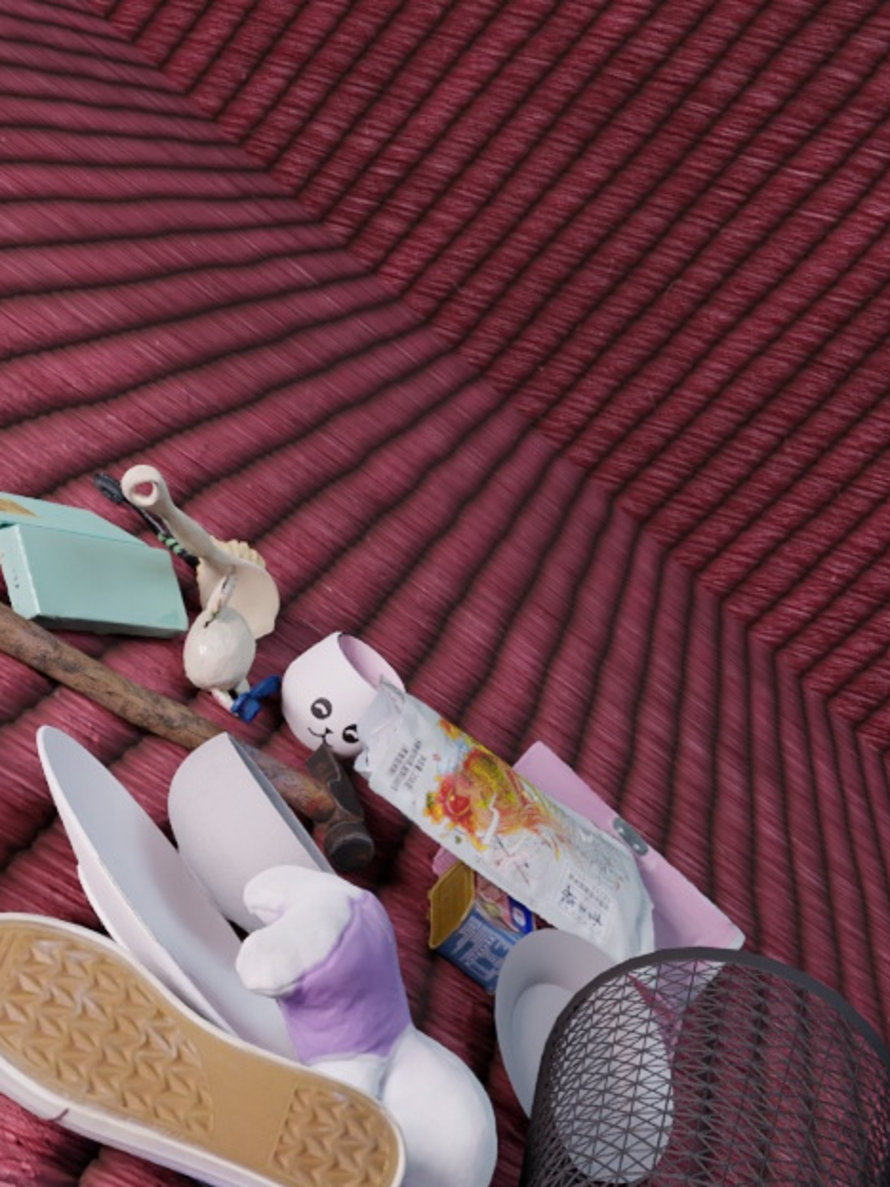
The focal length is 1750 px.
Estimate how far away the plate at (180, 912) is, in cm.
92.9
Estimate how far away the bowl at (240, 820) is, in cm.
102.9
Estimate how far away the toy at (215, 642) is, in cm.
126.5
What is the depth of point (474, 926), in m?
1.207
